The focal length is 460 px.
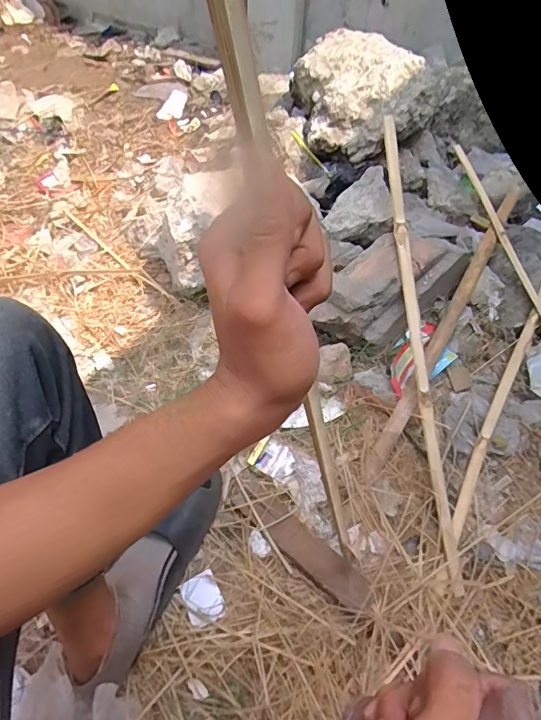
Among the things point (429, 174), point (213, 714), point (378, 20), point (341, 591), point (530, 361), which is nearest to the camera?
point (213, 714)

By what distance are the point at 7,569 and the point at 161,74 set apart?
66.29 inches

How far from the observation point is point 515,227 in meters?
1.088

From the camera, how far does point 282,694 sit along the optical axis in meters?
0.604

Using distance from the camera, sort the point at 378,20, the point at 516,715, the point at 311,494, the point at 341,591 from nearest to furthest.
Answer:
the point at 516,715, the point at 341,591, the point at 311,494, the point at 378,20

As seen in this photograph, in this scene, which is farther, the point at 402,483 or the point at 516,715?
the point at 402,483

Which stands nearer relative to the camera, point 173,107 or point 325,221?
point 325,221

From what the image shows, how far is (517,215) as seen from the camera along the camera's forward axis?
110.5 centimetres

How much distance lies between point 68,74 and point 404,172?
1.170 m

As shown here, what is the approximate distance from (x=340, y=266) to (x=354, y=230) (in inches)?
5.25

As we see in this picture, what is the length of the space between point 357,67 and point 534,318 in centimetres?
71.2

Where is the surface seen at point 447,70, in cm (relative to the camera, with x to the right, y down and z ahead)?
(47.5, -77.8, 124.5)

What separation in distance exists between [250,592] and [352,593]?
0.151 m

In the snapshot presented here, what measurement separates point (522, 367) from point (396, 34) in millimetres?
1020

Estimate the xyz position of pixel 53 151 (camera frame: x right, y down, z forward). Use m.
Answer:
(-0.599, -0.574, 1.278)

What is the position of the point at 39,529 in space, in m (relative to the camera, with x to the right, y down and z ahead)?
(-0.123, 0.090, 0.247)

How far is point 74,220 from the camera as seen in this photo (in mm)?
1118

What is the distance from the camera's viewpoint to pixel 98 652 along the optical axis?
0.559 metres

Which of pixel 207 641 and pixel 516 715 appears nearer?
pixel 516 715

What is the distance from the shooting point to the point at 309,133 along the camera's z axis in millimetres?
1154

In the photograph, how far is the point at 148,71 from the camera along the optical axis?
1.509 m

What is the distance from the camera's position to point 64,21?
176.2 cm

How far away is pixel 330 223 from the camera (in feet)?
3.361
